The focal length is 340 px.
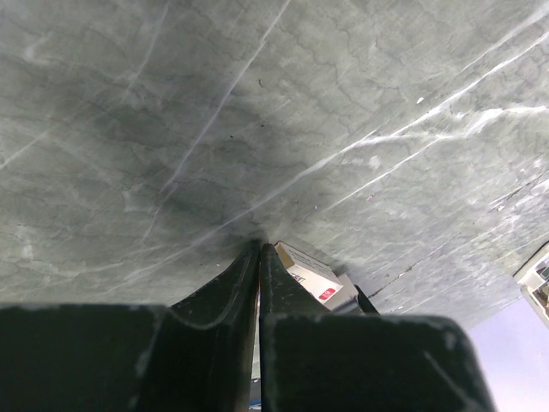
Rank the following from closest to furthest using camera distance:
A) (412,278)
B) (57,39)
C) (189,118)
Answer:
(57,39) < (189,118) < (412,278)

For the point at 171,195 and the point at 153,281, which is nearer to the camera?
the point at 171,195

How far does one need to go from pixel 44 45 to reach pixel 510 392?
913 millimetres

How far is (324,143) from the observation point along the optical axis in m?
0.119

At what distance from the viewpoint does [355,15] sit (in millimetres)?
88

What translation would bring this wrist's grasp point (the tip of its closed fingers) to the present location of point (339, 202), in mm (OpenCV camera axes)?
(35, -20, 1)

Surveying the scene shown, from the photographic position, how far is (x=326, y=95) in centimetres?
10.4

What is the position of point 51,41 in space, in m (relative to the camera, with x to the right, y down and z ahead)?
(-0.045, -0.034, 0.067)

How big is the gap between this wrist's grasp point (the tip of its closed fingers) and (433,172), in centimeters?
9.3

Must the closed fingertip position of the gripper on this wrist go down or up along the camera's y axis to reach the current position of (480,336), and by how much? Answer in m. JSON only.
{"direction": "down", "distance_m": 0.268}

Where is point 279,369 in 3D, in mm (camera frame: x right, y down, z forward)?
(1, 15, 31)

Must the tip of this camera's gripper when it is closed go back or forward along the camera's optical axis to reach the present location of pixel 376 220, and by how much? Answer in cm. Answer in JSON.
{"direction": "forward", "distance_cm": 2.8}

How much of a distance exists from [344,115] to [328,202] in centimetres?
4.5

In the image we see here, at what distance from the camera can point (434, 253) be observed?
0.253m

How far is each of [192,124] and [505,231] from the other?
0.971 ft

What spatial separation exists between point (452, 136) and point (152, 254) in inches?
5.35

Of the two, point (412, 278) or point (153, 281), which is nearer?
point (153, 281)

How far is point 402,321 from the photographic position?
1.32 inches

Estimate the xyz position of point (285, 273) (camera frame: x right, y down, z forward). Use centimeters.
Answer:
(0.4, 2.0, 10.4)

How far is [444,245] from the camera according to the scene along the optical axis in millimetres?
249

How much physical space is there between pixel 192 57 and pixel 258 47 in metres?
0.017

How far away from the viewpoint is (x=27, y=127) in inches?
3.03

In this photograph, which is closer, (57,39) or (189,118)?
(57,39)

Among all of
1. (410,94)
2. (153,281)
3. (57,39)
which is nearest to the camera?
(57,39)

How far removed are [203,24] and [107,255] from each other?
84 mm

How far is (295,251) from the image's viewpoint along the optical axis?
16.4 cm

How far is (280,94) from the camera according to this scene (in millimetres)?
97
